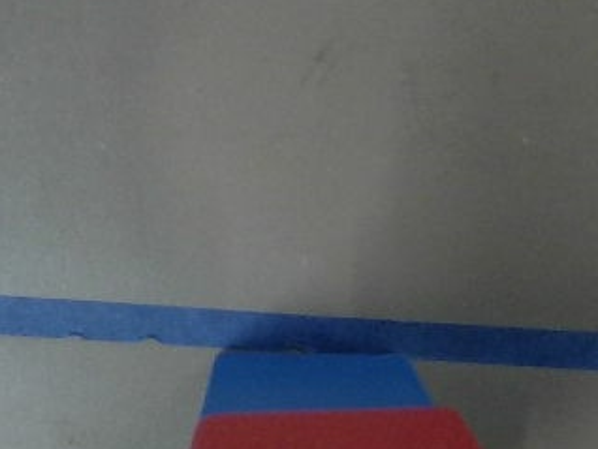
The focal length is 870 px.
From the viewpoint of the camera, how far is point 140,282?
0.211 metres

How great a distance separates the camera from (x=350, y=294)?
0.698 feet

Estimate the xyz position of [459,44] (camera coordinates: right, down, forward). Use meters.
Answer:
(0.036, -0.041, 0.204)

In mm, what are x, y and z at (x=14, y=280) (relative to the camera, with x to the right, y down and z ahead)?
(-69, 14, 210)

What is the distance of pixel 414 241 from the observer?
211 mm

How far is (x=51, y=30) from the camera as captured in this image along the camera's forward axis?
0.659 feet

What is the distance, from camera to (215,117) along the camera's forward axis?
20.5 cm

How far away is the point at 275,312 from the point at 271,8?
71 mm

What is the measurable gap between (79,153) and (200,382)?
0.206ft

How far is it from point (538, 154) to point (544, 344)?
4.7 centimetres

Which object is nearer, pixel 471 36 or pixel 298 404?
pixel 298 404

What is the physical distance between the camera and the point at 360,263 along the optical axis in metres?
0.212

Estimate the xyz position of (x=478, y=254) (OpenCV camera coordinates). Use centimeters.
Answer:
(4.3, 0.7, 21.2)

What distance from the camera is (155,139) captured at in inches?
8.09

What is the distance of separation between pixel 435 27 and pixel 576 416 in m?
0.102

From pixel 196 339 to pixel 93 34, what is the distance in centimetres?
7.5

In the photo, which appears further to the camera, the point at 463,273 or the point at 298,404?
the point at 463,273

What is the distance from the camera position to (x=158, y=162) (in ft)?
0.677

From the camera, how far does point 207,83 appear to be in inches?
8.03

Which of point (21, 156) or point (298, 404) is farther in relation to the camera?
point (21, 156)

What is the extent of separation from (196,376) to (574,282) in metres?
0.095
